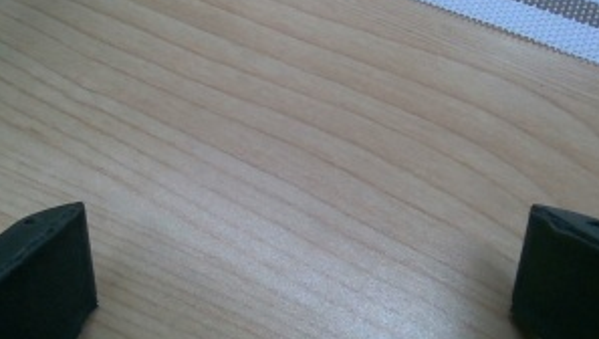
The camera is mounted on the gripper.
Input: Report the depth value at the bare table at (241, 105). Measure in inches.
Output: Approx. 4.9 inches.
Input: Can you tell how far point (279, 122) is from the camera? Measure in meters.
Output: Approx. 0.123 meters.
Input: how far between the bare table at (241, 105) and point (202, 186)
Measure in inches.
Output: Approx. 1.1 inches.
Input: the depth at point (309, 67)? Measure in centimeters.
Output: Approx. 13.2 centimeters.
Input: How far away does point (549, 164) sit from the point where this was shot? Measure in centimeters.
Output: Approx. 12.1 centimeters.
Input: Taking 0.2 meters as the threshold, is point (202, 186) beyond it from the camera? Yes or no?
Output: No.
